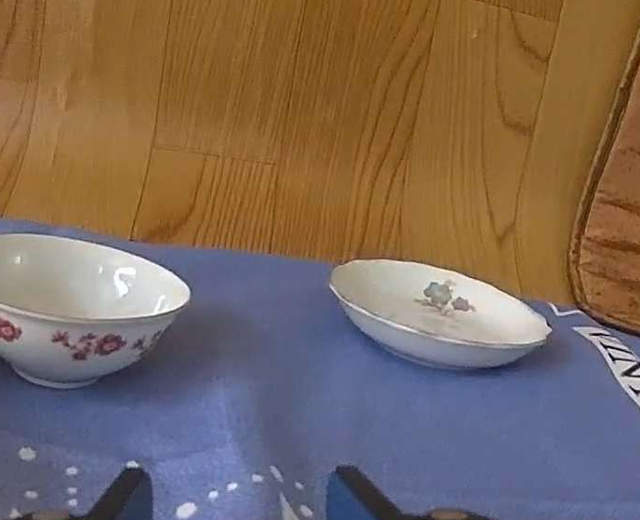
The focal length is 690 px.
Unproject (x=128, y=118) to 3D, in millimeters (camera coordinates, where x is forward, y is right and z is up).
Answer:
(459, -129, 99)

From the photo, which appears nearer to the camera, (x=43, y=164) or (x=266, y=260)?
(x=266, y=260)

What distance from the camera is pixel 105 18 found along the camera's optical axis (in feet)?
1.429

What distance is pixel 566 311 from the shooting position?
447mm

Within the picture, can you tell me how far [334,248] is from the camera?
467 millimetres

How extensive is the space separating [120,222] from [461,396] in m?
0.253

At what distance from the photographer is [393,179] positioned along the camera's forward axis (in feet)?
1.596

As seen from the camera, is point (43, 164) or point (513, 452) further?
point (43, 164)

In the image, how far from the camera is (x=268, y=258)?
0.404m

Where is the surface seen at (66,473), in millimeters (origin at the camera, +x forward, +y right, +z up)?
(196, -77, -65)

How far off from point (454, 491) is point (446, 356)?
0.090 m

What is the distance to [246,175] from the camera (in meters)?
0.469

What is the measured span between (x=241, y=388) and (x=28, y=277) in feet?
0.329

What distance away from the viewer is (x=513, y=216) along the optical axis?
0.499 metres

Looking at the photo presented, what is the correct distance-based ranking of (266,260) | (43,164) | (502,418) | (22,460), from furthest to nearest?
1. (43,164)
2. (266,260)
3. (502,418)
4. (22,460)

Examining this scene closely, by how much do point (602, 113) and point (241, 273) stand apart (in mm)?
301

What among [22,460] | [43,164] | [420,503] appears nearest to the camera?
[22,460]

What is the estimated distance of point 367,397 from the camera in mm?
277

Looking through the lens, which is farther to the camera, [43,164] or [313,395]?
[43,164]

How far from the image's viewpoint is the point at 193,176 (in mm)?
462

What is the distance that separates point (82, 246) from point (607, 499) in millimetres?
237

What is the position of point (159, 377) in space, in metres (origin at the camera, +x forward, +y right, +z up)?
(0.256, -0.061, -0.044)

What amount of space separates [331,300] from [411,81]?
0.187 meters
